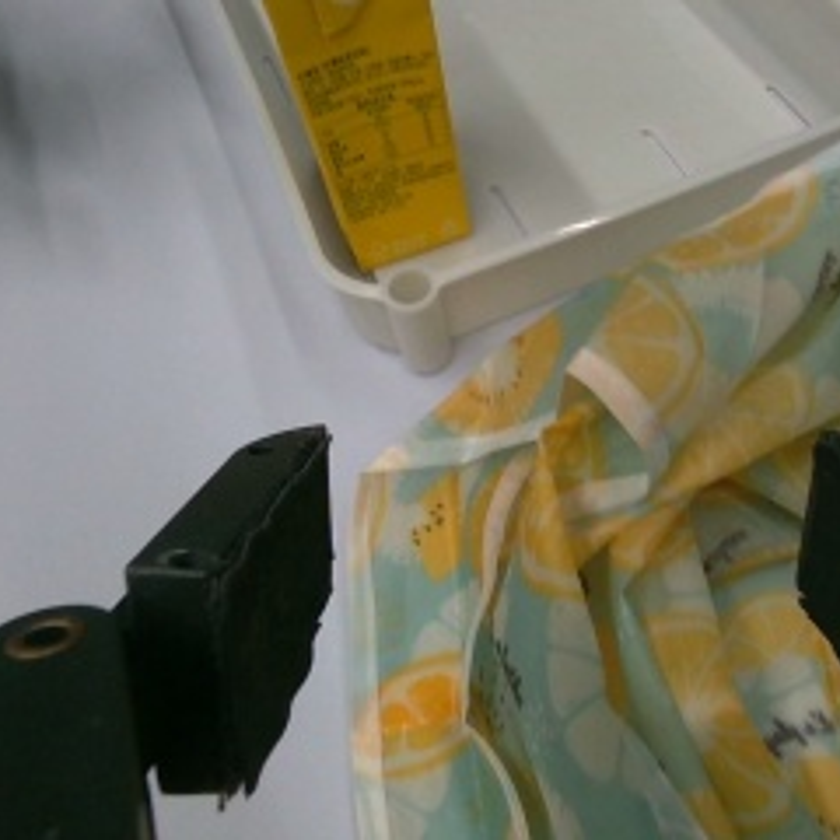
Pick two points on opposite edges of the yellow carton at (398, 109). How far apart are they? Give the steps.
Actual size ≈ 4.0 cm
Edges: (313, 136), (446, 95)
Apparent size = sqrt((446 - 313)^2 + (136 - 95)^2) = 139 px
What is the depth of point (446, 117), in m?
0.23
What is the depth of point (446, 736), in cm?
19.1
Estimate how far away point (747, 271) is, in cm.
17.5
